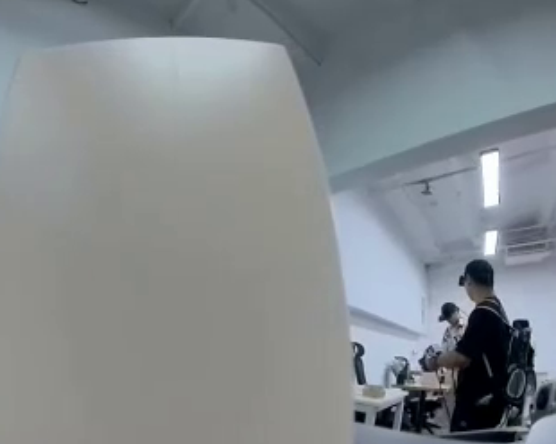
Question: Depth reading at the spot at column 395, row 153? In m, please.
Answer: 1.77 metres

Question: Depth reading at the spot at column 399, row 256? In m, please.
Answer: 4.43 metres

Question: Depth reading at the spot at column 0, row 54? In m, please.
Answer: 0.71 metres

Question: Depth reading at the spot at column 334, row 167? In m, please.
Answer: 1.97 metres

